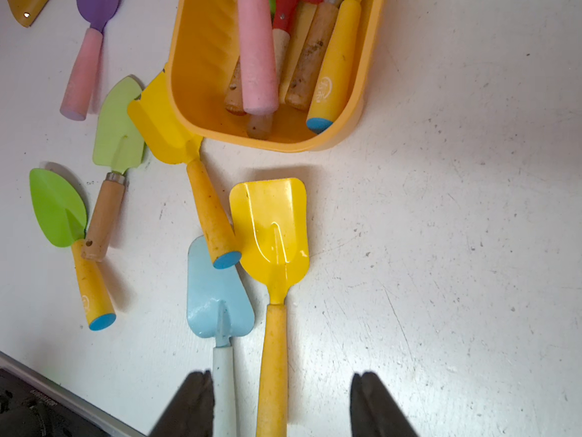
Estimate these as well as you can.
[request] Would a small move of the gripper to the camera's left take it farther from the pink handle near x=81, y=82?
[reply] no
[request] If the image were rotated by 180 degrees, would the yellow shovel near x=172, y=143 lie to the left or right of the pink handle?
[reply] left
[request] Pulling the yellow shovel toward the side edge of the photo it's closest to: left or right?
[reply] left
